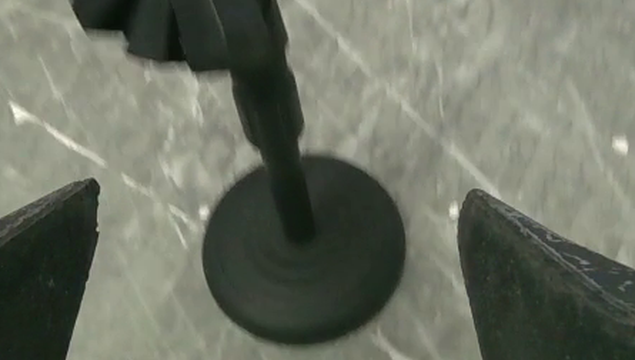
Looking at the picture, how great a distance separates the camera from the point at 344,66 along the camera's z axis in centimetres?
41.1

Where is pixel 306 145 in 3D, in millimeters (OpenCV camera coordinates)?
(-7, -22, 380)

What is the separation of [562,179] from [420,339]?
124 mm

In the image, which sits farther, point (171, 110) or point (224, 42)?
point (171, 110)

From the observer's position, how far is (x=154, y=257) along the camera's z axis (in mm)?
351

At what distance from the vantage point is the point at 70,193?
0.133m

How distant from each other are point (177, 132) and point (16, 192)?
0.107 meters

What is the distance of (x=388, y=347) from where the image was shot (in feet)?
1.023

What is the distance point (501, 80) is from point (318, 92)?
117mm

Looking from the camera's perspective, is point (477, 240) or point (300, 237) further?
point (300, 237)

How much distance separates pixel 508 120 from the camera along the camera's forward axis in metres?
0.375

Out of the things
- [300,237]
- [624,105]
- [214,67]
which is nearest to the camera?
[214,67]

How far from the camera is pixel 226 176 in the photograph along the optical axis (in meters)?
0.375

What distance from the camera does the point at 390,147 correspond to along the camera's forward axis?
0.373 m

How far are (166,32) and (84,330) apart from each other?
0.226 metres

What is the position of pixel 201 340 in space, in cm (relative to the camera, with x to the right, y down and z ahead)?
(-6.0, 8.2, 32.3)

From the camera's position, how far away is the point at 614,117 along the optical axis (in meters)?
0.369

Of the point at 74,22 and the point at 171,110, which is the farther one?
the point at 74,22

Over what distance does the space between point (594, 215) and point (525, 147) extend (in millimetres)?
53

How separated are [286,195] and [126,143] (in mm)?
157

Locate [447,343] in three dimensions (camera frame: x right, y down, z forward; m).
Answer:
(0.063, 0.079, 0.310)

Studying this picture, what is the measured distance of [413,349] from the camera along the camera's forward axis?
0.311 m

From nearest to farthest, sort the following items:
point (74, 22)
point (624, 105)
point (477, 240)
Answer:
point (477, 240) < point (624, 105) < point (74, 22)
